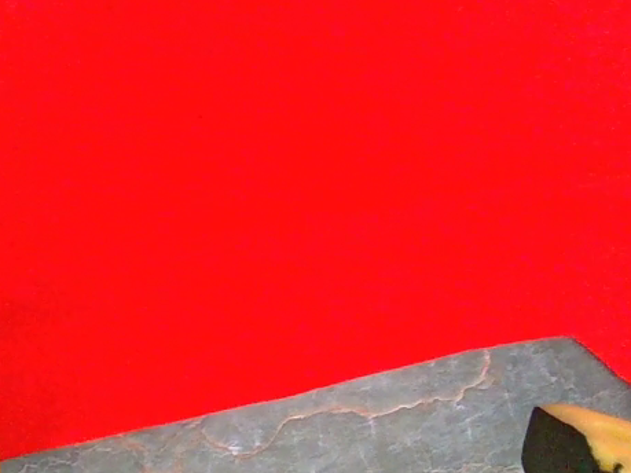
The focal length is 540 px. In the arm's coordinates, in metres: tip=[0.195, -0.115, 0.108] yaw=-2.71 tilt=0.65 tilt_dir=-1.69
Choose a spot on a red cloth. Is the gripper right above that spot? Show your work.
Red cloth: at (164, 164)
Spot straight below the gripper: (155, 361)
Offset right in the image ≈ 0.002 m
Offset up in the image ≈ 0.067 m
Image right, in the arm's axes = (cos(yaw), sin(yaw)) = (cos(-2.71), sin(-2.71)) = (-0.908, -0.418)
Image up, in the arm's axes = (-sin(yaw), cos(yaw)) = (0.418, -0.908)
Move = offset right * image right + offset up * image up = 0.002 * (-0.908, -0.418) + 0.067 * (0.418, -0.908) = (0.026, -0.062) m
Goal = tip + move = (0.195, -0.115) + (0.026, -0.062) = (0.221, -0.177) m
Length of the move = sqrt(0.026^2 + (-0.062)^2) = 0.067 m
Lined up (within 0.02 m)? 0.067 >= 0.02, so no
